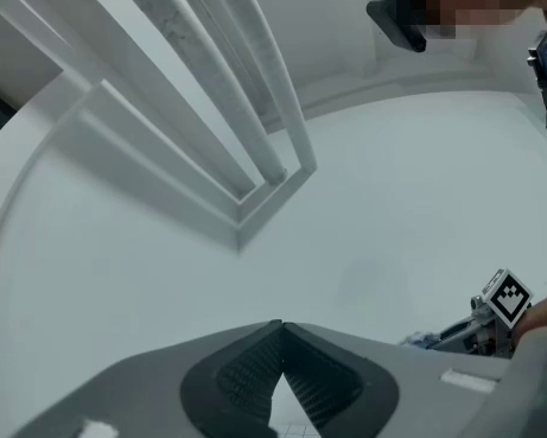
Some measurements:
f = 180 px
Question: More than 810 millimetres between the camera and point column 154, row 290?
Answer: no

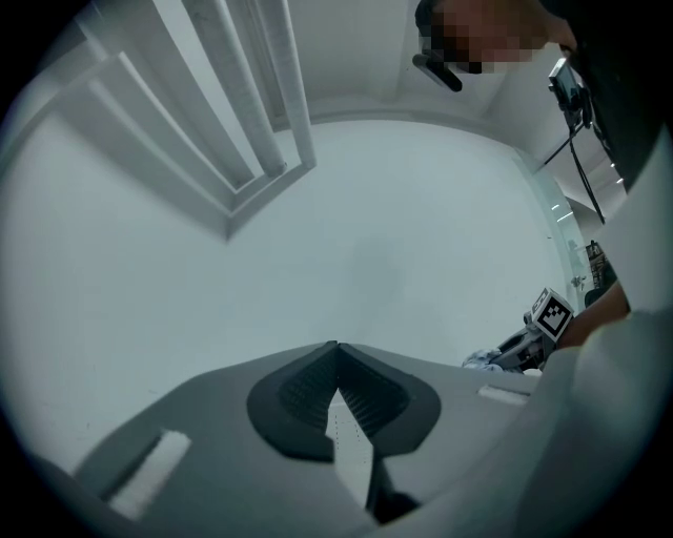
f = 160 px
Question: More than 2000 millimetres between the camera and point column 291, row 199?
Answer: no

